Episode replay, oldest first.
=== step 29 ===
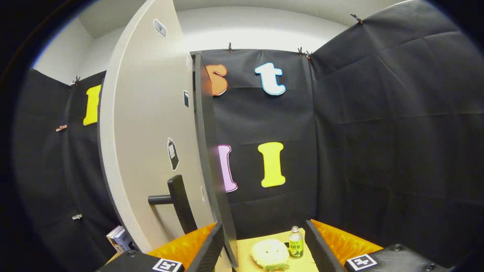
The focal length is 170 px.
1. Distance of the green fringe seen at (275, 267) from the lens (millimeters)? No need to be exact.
474
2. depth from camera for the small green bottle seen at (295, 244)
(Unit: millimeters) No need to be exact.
510
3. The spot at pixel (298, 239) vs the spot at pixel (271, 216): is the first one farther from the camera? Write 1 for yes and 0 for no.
0
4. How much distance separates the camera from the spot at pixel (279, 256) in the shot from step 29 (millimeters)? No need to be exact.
504
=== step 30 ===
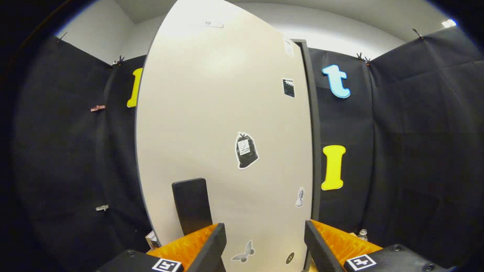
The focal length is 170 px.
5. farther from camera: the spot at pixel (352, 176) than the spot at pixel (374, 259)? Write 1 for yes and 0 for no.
1
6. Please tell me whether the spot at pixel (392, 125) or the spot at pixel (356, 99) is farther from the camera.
spot at pixel (356, 99)
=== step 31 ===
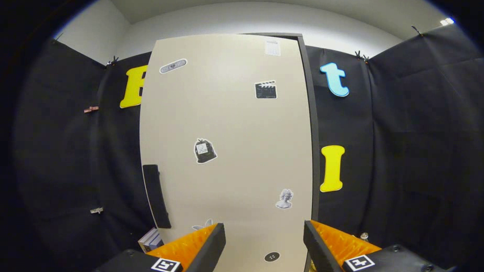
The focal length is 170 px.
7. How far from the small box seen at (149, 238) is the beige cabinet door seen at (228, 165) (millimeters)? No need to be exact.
509
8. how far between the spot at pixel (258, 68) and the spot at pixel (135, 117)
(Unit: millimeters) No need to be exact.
689
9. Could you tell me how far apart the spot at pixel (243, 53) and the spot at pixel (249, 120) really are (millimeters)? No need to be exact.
171
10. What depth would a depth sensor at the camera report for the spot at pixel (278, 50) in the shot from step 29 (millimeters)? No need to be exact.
1042
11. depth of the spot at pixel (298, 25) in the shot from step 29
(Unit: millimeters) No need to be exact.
1097
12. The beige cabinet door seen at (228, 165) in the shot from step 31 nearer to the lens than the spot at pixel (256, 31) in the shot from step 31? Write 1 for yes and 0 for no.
1
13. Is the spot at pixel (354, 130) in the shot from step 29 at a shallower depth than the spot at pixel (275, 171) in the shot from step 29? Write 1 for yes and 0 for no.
1
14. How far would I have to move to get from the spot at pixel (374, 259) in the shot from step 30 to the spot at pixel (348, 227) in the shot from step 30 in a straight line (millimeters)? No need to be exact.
1175
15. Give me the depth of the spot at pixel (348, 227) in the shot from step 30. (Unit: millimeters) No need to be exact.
823
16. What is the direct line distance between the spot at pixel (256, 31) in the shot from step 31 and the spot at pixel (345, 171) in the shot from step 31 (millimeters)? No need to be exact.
1119
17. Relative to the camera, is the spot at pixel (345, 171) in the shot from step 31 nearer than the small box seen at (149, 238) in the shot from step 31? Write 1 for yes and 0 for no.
0
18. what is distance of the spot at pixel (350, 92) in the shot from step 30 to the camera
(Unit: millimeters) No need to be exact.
882
